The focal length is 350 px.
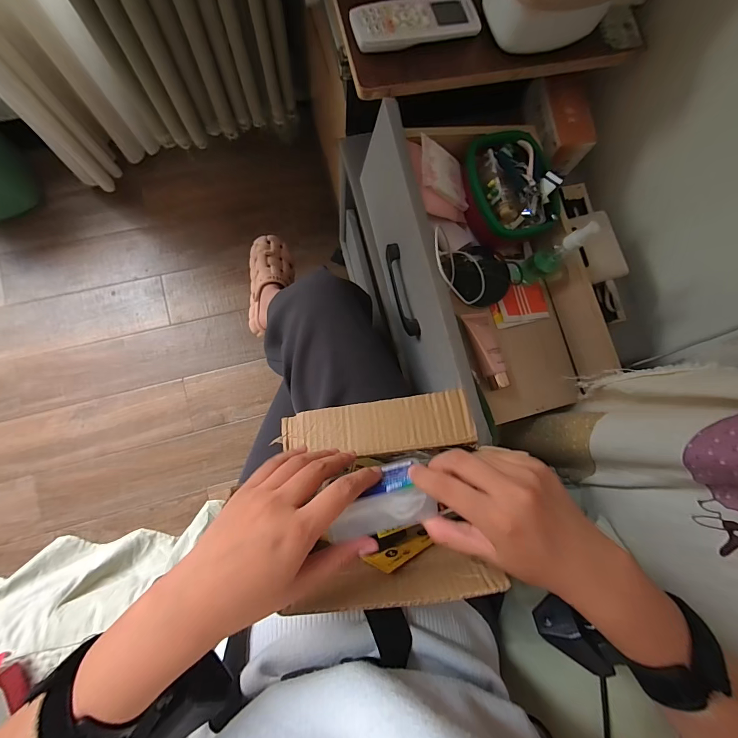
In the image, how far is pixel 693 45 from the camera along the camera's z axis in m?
0.450

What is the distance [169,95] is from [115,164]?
1.161 ft

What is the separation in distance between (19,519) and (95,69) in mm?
1071

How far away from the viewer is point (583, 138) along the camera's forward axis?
0.540m

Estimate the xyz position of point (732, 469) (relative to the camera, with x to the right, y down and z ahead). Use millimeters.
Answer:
(302, 84, 289)

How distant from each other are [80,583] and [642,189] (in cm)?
105.6

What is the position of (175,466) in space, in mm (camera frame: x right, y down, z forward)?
(-509, 256, 919)

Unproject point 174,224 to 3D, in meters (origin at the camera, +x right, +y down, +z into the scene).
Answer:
(-0.561, -0.417, 1.006)

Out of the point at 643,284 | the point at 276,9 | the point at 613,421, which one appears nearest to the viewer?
the point at 613,421

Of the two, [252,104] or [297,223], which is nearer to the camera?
[252,104]

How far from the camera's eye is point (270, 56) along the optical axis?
736mm

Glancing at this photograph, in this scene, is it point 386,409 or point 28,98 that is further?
point 28,98

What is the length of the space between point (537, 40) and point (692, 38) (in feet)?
0.660

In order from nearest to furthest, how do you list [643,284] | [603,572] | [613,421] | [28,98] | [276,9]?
1. [603,572]
2. [613,421]
3. [643,284]
4. [276,9]
5. [28,98]

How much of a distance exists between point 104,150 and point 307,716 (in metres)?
1.245

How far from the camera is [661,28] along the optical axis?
1.556 ft

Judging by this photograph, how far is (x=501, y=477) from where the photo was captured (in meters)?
0.215

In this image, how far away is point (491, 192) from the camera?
0.492 m

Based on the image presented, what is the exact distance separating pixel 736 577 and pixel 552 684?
21.0 cm

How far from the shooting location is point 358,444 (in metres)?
0.307

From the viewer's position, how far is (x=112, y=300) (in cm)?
95.7

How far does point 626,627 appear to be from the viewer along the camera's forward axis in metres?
0.213

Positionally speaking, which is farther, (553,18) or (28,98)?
(28,98)
